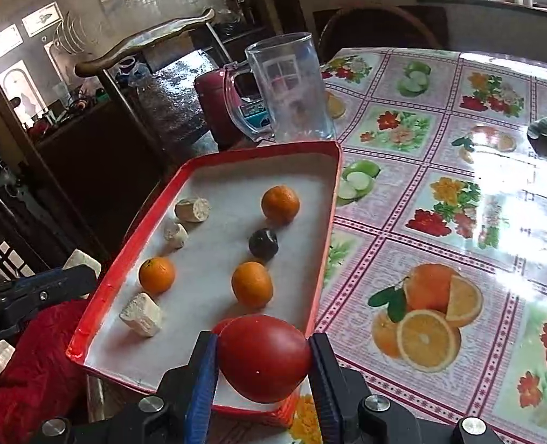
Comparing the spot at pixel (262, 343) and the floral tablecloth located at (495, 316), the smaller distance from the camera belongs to the spot at pixel (262, 343).
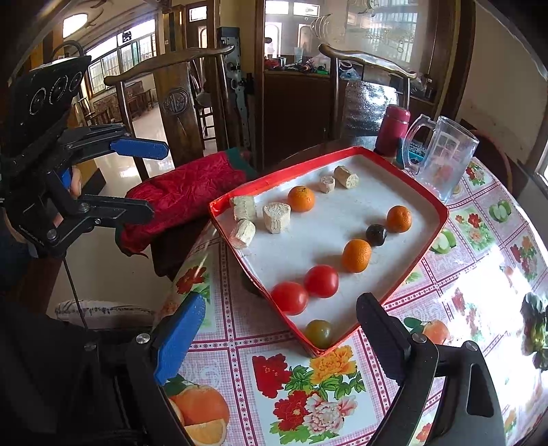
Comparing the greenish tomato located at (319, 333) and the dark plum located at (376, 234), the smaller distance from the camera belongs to the greenish tomato.
